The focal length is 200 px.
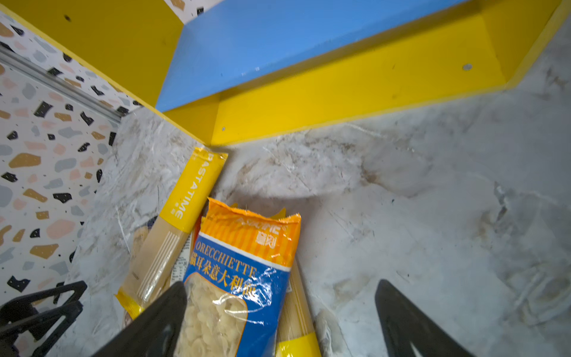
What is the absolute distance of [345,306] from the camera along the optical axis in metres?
0.250

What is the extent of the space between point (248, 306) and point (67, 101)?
91.2 centimetres

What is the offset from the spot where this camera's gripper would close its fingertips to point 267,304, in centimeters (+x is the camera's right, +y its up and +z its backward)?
(-1.4, -8.8, -13.8)

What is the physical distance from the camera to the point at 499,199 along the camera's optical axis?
0.218 m

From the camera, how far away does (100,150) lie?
75.0cm

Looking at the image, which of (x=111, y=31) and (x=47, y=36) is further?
(x=111, y=31)

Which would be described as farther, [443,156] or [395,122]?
[395,122]

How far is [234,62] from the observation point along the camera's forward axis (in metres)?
0.280

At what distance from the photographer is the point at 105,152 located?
2.507 feet

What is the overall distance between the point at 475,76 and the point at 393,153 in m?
0.130

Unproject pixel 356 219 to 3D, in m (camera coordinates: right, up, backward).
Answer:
(0.105, -0.055, -0.277)

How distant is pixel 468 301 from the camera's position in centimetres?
20.4

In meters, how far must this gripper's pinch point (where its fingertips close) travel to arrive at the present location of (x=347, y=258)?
0.200

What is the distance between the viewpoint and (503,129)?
236 millimetres

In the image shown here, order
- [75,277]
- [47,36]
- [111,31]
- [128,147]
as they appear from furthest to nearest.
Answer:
1. [128,147]
2. [75,277]
3. [111,31]
4. [47,36]

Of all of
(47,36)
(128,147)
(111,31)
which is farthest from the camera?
(128,147)

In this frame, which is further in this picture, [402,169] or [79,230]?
[79,230]

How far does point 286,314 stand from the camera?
0.835 ft

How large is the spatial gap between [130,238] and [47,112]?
52.1 cm

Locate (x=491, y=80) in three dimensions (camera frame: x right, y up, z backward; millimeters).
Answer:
(262, 112, -249)

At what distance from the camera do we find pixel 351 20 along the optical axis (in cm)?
20.7

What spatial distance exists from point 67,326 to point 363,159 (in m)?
0.442

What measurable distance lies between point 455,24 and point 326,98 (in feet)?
0.661

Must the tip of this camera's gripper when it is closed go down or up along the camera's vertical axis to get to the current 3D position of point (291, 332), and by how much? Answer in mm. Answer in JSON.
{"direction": "down", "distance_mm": 128}

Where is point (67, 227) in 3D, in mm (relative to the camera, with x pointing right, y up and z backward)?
(-683, -151, -639)

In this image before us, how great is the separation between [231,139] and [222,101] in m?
0.120

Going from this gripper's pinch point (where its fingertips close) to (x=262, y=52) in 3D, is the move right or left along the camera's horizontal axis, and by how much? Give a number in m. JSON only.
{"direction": "left", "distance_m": 0.023}
